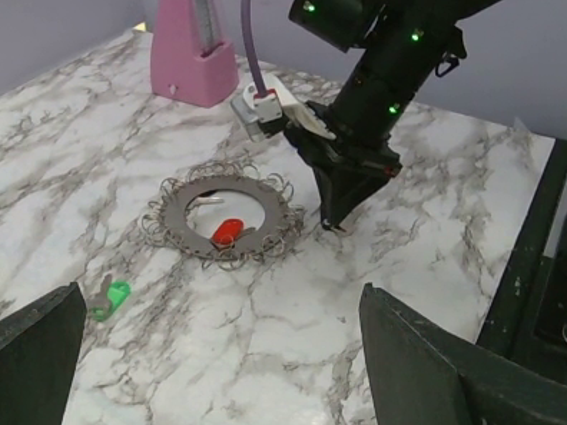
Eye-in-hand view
- I need the approach-axis distance from the fingertips to the red key.
- About 290 mm
